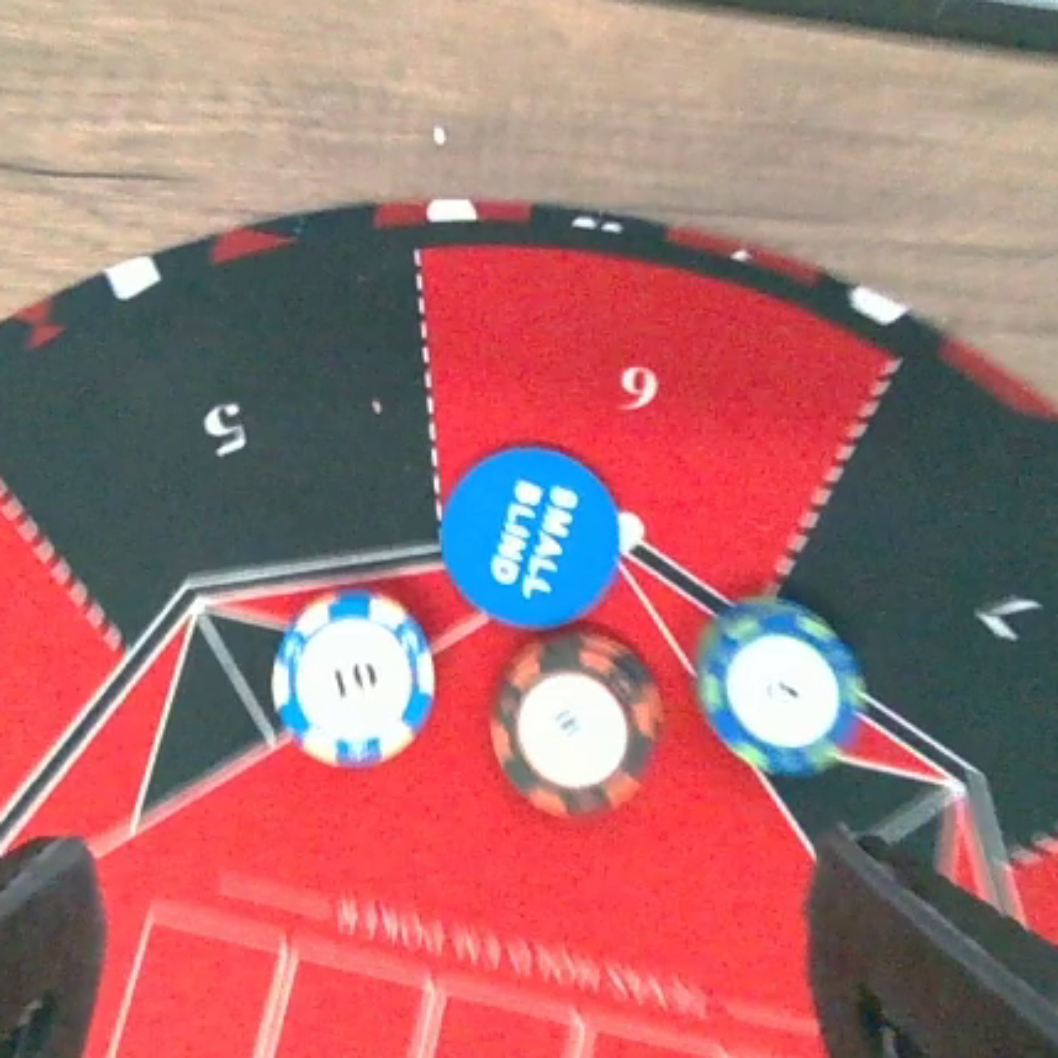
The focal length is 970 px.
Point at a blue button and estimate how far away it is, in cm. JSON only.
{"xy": [531, 546], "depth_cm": 26.0}
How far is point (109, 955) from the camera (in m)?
0.24
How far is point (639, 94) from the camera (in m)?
0.30
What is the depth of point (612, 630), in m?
0.26
